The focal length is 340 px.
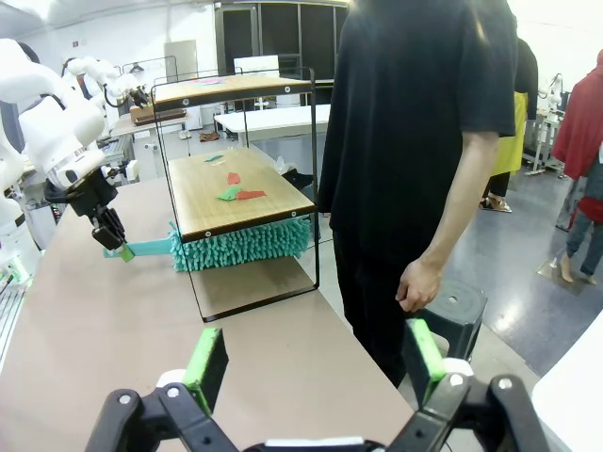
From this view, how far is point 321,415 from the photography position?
0.372 meters

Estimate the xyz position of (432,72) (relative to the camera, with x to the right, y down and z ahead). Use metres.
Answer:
(0.220, -0.275, 0.497)

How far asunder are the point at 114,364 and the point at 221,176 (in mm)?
392

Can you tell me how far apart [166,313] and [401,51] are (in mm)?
610

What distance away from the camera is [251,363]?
450 mm

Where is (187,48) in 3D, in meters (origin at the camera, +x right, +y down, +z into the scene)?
(-2.301, -3.720, 5.790)

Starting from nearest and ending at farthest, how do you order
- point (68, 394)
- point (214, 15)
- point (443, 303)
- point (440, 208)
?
1. point (68, 394)
2. point (440, 208)
3. point (443, 303)
4. point (214, 15)

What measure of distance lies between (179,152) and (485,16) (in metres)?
4.642

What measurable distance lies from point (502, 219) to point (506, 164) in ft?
1.569

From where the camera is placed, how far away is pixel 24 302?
54.4 cm

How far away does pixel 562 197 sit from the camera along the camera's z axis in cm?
291.0

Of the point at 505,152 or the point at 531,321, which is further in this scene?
the point at 505,152

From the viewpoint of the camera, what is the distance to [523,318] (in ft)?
5.013

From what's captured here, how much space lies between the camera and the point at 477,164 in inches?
19.67

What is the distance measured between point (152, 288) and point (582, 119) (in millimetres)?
2175

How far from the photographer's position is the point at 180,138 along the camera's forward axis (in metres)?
5.136

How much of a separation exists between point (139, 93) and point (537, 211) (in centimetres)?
354.9

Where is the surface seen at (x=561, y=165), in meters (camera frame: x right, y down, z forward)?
(3.417, -0.921, 3.494)

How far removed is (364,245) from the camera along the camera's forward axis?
29.44 inches

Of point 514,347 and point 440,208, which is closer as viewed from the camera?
point 440,208

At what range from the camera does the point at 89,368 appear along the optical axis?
0.422m

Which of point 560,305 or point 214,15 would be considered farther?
point 214,15

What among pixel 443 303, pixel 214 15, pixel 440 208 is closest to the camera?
pixel 440 208
